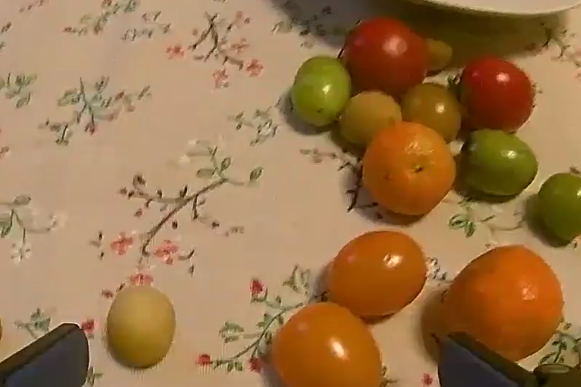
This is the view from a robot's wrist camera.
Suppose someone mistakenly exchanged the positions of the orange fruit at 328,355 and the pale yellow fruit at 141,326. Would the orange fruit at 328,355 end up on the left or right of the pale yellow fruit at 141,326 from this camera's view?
left

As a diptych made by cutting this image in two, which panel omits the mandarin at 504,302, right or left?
left

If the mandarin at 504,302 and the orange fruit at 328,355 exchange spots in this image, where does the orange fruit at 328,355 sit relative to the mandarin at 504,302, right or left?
right

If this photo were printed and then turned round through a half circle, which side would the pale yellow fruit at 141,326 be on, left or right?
right

